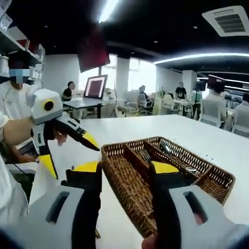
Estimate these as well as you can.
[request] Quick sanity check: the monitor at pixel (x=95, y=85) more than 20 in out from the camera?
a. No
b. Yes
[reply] b
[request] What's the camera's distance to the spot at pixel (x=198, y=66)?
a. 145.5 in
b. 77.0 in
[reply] a
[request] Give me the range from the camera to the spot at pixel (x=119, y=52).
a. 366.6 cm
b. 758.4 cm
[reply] a
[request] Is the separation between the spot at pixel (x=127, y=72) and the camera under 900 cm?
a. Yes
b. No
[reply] a
